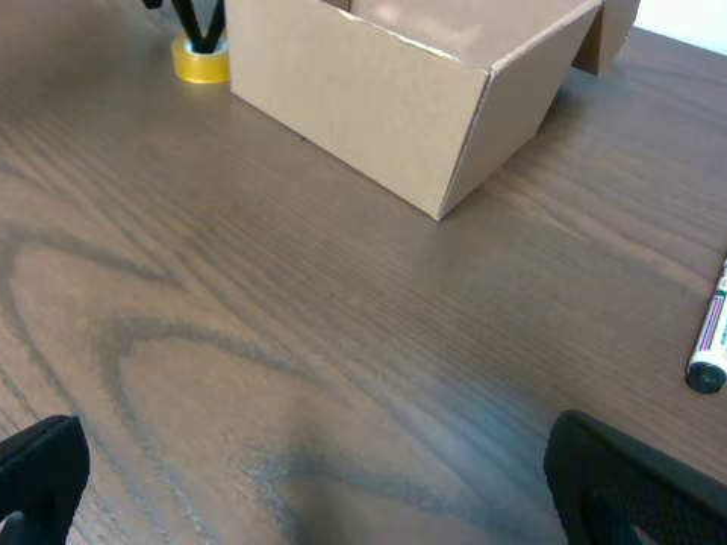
<question>Work out how the tool tip must move in its own frame to touch the box at pixel (411, 82).
A) 5.2 cm left, 5.4 cm up, 20.6 cm forward B) 5.2 cm right, 5.4 cm down, 20.6 cm forward C) 5.2 cm right, 5.4 cm up, 20.6 cm forward D) 5.2 cm left, 5.4 cm down, 20.6 cm forward</question>
<answer>C</answer>
<question>side-to-side offset of the white marker at pixel (711, 364) from fingertips
A) 19.2 cm left B) 19.2 cm right</question>
<answer>B</answer>
<question>What's the remaining forward stroke to the white marker at pixel (711, 364)?
A) 7.7 cm B) 12.4 cm</question>
<answer>B</answer>
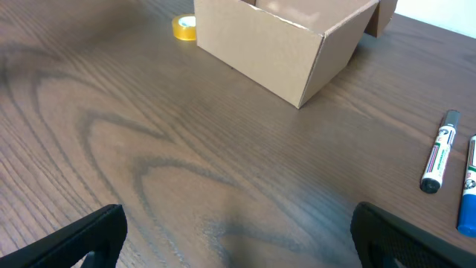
<question>Work out how the tool tip must move in its own frame to touch the box at pixel (285, 40).
A) 5.2 cm left, 5.4 cm up, 20.6 cm forward B) 5.2 cm right, 5.4 cm up, 20.6 cm forward C) 5.2 cm left, 5.4 cm down, 20.6 cm forward D) 5.2 cm right, 5.4 cm down, 20.6 cm forward</question>
<answer>B</answer>
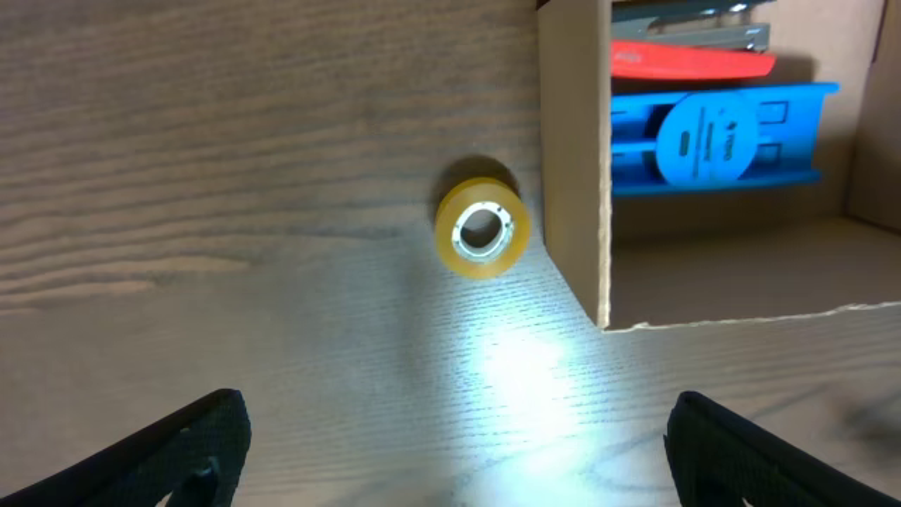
<question>Work out how the tool tip must move in its own frame to touch the blue magnetic whiteboard duster.
A) 12.9 cm right, 2.1 cm down, 16.7 cm forward B) 12.9 cm right, 2.1 cm up, 16.7 cm forward C) 12.9 cm left, 2.1 cm up, 16.7 cm forward D) 12.9 cm left, 2.1 cm down, 16.7 cm forward</question>
<answer>B</answer>
